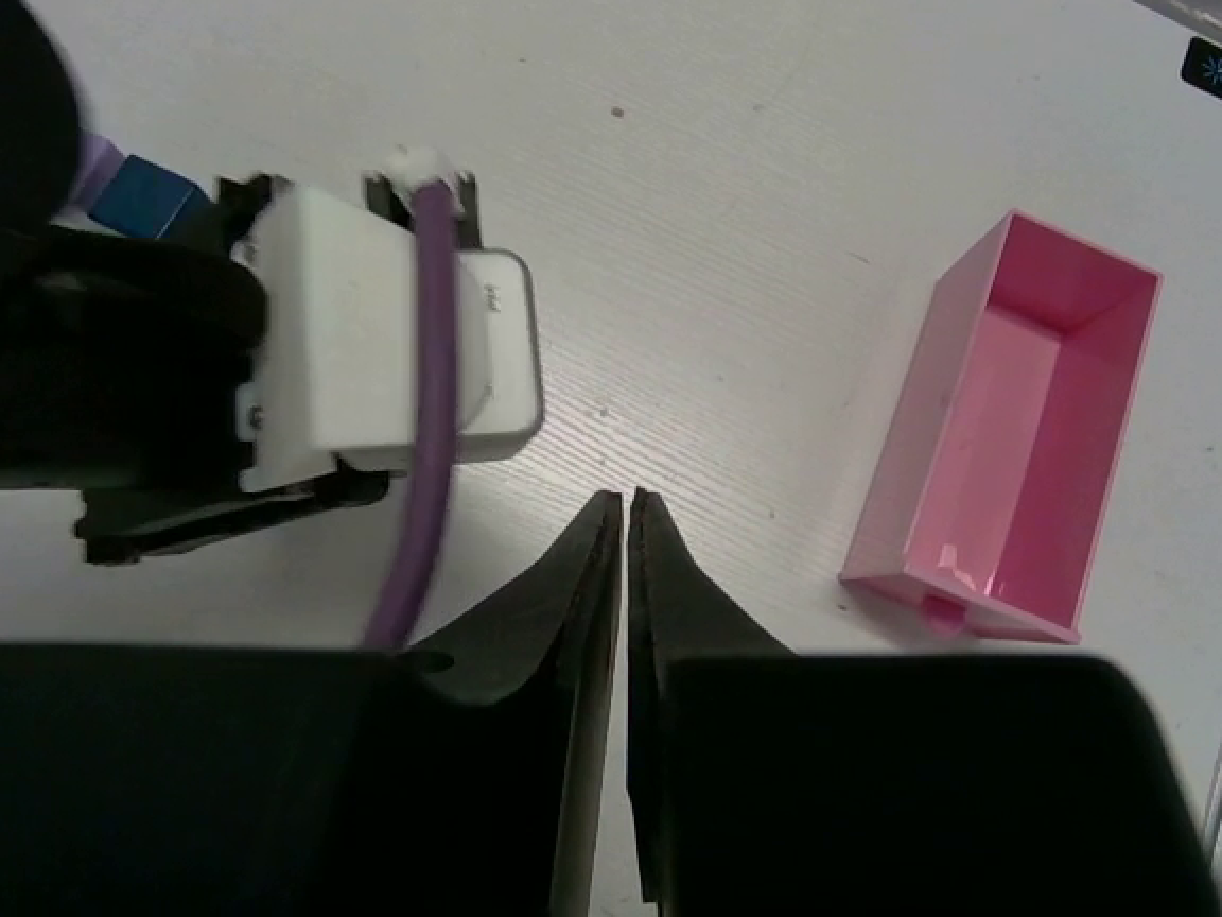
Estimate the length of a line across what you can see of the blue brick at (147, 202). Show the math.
Actual size ≈ 3.0 cm
Edges: (108, 183), (180, 219)
Size in pixels = sqrt((180 - 108)^2 + (219 - 183)^2) = 80 px
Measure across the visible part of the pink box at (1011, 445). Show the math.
Actual size ≈ 17.7 cm
Edges: (951, 630), (1078, 240)
Size in pixels = sqrt((1078 - 951)^2 + (630 - 240)^2) = 410 px
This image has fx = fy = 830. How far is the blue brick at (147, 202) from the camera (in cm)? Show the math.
Depth = focal length * actual size / size in pixels = 830 * 3.0 / 80 = 31.1 cm
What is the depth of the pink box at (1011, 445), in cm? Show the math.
Depth = focal length * actual size / size in pixels = 830 * 17.7 / 410 = 35.8 cm
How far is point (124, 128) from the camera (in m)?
0.39
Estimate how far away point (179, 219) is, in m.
0.31
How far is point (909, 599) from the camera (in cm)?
36.6
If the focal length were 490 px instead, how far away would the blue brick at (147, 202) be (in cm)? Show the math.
Depth = focal length * actual size / size in pixels = 490 * 3.0 / 80 = 18.4 cm
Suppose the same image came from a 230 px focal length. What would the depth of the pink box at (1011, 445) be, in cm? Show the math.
Depth = focal length * actual size / size in pixels = 230 * 17.7 / 410 = 9.9 cm
